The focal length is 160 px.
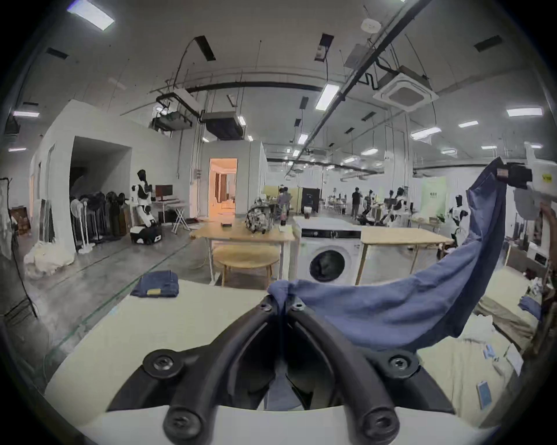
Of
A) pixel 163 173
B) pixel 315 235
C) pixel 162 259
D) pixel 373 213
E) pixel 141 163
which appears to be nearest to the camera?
pixel 315 235

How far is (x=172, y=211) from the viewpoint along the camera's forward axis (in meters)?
4.665

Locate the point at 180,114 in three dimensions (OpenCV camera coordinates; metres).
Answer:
(-3.045, -3.402, 3.814)

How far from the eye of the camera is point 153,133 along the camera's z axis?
3.765 meters

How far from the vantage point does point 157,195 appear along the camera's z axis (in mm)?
4151

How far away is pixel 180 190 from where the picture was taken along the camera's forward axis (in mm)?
5202

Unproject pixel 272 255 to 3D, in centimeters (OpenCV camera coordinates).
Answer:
(-6.9, 35.8, 180.4)

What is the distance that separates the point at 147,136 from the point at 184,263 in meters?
4.337

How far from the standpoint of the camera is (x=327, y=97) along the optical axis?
2.949 m

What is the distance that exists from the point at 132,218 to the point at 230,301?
4607 millimetres

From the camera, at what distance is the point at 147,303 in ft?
1.926

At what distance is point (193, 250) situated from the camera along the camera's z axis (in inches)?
114.31

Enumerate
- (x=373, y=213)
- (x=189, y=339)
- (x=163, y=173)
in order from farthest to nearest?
(x=373, y=213), (x=163, y=173), (x=189, y=339)

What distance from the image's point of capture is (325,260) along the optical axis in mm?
1488

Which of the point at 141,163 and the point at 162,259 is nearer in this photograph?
the point at 162,259

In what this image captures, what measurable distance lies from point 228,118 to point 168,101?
6.871ft

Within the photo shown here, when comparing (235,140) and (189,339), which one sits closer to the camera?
(189,339)

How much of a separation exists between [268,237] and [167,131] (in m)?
6.154

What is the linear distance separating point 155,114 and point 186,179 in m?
2.652

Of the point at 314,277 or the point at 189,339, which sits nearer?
the point at 189,339

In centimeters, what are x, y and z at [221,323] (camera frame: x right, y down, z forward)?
(-25.0, 43.8, 60.9)

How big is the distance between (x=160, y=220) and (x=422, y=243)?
20.388 ft

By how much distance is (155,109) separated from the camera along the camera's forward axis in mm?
3560
